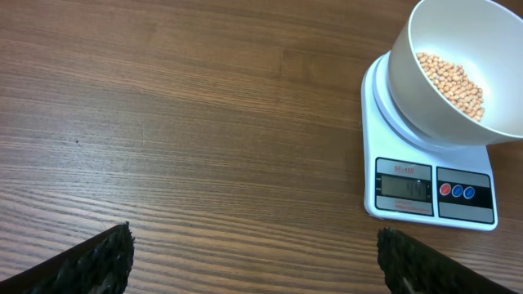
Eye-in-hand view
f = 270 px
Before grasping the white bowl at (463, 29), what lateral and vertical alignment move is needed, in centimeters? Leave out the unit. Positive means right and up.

(23.2, 6.1)

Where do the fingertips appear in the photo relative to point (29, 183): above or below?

below

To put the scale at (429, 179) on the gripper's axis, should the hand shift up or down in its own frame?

down

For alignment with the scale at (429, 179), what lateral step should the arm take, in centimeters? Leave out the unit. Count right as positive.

18.1

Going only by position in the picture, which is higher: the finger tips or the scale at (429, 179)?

the scale at (429, 179)

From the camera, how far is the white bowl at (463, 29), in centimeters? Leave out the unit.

30.3

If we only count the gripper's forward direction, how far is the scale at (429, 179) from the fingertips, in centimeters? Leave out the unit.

17.1

